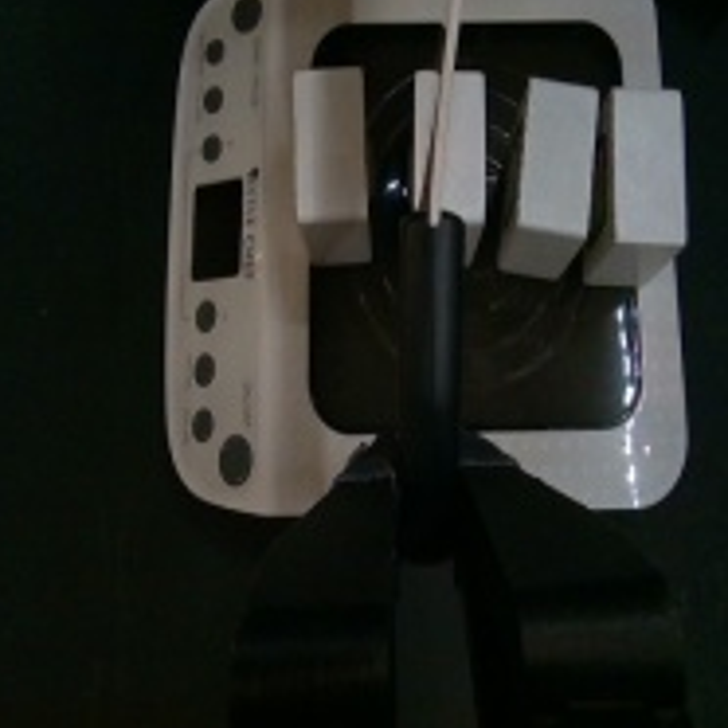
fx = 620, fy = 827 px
Input: Does the point at (142, 397) appear closer to the camera than the point at (651, 487) in this picture? Format: JSON
Output: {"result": false}
Input: What's the depth to the point at (88, 405), in inches? Format: JSON
Output: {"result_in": 9.8}
Input: What distance separates the point at (174, 639) from the point at (436, 612), in inches? Format: JSON
Output: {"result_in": 3.9}
Input: Checking: how far is the point at (189, 436) from my camera right now, in inches? Format: JSON
Output: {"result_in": 8.8}
Input: How far does the camera sit from the point at (436, 612), in inches? Format: JSON
Output: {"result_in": 9.0}
Input: What's the camera depth reading for the point at (25, 636), in inches? Format: JSON
Output: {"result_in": 9.3}
Input: If you measured straight from the point at (651, 487) to the point at (142, 397) with a ruler, what would you get, in inches? Format: JSON
Output: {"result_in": 7.6}
Input: How far is the point at (174, 639) from where the picture was taken, in inches? Format: JSON
Output: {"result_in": 9.2}
